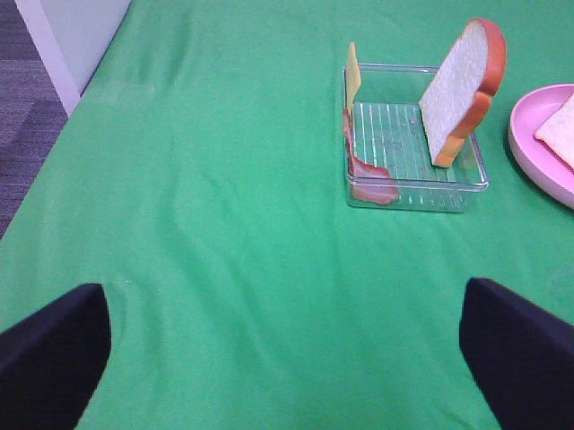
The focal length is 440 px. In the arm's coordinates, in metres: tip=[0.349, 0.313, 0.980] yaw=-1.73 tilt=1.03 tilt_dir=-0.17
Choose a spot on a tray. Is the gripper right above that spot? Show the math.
Tray: at (417, 192)
Going straight down, the gripper lands: below the image
Gap right in the image ≈ 0.144 m
Gap up in the image ≈ 0.233 m
Image right, in the arm's axes = (cos(yaw), sin(yaw)) = (cos(-1.73), sin(-1.73)) = (-0.159, -0.987)
Image up, in the arm's axes = (-sin(yaw), cos(yaw)) = (0.987, -0.159)
Move = gap right × image right + gap up × image up = 0.144 × (-0.159, -0.987) + 0.233 × (0.987, -0.159) = (0.207, -0.179) m
Goal = tip + move = (0.349, 0.313) + (0.207, -0.179) = (0.556, 0.134) m
Distance to move = √(0.207² + (-0.179)²) = 0.274 m
Lined up (within 0.02 m)? 0.274 ≥ 0.02, so no
